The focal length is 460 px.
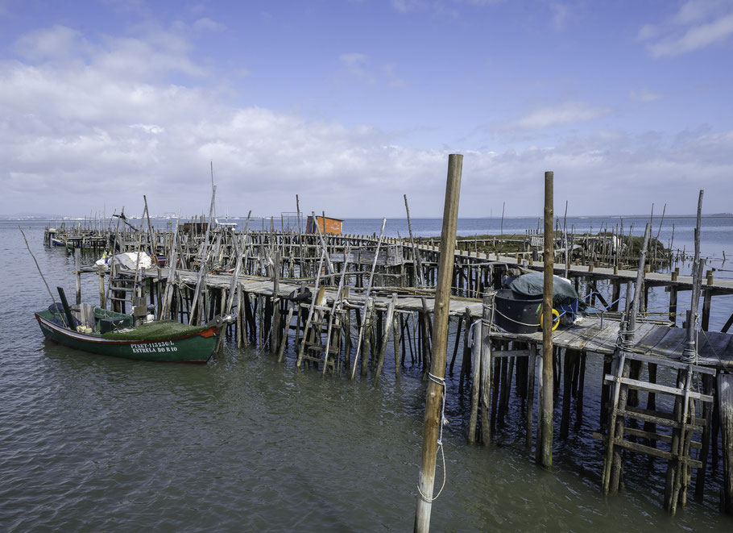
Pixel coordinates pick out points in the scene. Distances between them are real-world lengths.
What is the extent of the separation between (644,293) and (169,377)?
18.6 metres

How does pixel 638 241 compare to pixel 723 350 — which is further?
pixel 638 241

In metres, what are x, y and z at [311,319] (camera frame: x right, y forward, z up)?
(-1.93, 15.98, -1.86)

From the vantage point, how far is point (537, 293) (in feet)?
34.8

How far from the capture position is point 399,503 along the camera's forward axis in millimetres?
8930

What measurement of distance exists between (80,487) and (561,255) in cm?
3120

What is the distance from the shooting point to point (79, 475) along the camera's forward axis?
9.79 meters

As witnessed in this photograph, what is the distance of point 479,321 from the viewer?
427 inches

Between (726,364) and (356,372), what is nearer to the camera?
(726,364)

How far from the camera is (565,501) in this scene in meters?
8.82

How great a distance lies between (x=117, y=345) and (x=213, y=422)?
7138mm

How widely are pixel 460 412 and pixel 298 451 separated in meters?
4.76

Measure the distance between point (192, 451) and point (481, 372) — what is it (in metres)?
7.05

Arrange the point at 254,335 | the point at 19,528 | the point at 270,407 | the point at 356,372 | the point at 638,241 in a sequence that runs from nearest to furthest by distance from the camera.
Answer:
1. the point at 19,528
2. the point at 270,407
3. the point at 356,372
4. the point at 254,335
5. the point at 638,241

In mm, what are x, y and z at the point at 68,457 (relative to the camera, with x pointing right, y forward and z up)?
(-6832, 10469, -4382)

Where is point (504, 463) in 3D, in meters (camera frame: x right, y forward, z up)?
(3.07, 10.14, -4.37)

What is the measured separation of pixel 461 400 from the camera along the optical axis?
13.6 meters

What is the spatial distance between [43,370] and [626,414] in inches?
703

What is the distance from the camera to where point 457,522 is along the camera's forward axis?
330 inches

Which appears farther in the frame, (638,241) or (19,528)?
(638,241)

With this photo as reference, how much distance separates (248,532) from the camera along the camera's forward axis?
26.6 ft

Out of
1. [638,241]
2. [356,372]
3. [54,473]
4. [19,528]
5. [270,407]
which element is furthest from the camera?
[638,241]

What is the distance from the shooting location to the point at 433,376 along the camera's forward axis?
5.68m
